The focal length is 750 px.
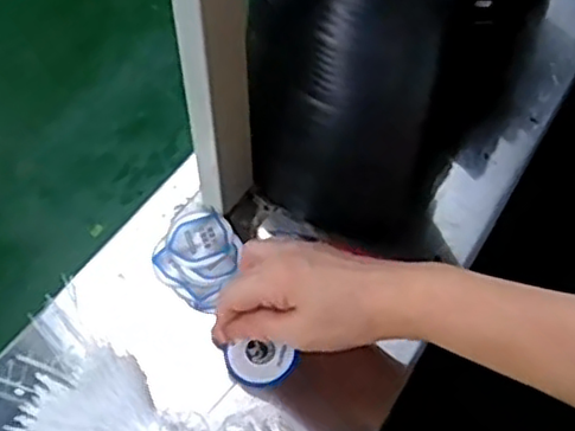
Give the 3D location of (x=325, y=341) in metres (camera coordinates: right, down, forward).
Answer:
(0.023, 0.073, 0.445)

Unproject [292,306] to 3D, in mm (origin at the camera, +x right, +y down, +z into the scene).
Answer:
(4, 52, 445)

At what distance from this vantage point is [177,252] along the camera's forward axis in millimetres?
557

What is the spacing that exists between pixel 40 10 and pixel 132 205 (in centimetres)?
26.4

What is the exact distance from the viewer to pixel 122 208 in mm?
606

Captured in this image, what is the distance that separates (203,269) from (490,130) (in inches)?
10.26

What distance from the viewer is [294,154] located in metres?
0.54

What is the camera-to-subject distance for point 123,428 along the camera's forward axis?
0.48 metres

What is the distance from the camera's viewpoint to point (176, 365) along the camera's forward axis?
1.700ft

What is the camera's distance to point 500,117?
0.62 m

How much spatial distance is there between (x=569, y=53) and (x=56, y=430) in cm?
52.3

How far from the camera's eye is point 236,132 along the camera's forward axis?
52.0 centimetres

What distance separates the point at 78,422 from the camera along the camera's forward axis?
48.4 centimetres

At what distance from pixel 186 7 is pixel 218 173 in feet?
0.48

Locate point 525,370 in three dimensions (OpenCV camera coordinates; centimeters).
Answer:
(13.3, 8.5, 41.5)

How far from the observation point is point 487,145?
605 millimetres

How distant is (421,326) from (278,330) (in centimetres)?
8.9

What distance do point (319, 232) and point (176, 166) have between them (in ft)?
0.46
